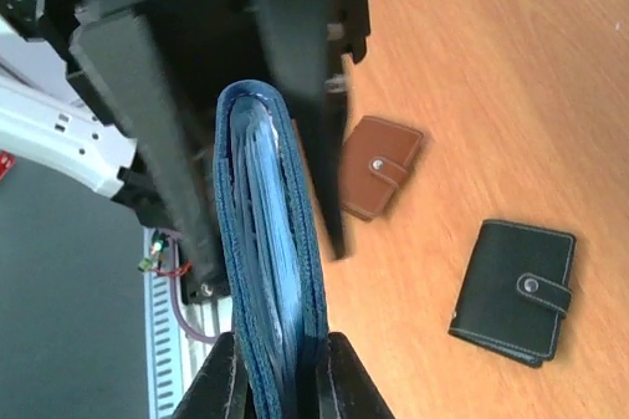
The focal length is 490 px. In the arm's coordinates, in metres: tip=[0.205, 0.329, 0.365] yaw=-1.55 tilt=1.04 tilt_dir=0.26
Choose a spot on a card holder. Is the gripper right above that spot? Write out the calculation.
Card holder: pixel (515, 296)
Where the gripper would land: (281, 357)
Offset right in the picture ≈ 0.066 m
Offset up in the picture ≈ 0.105 m
Picture right, in the arm's axes = (cos(yaw), sin(yaw)) = (cos(-1.55), sin(-1.55)) = (0.021, -1.000)
Picture up, in the arm's axes = (-sin(yaw), cos(yaw)) = (1.000, 0.021)
Move = offset right * picture right + offset up * picture up = 0.066 * (0.021, -1.000) + 0.105 * (1.000, 0.021) = (0.106, -0.064) m
Target = tip + move = (0.205, 0.329) + (0.106, -0.064) = (0.311, 0.265) m
Length of the move = sqrt(0.106^2 + (-0.064)^2) = 0.124 m
Lined up (within 0.02 m)? 0.124 >= 0.02, so no
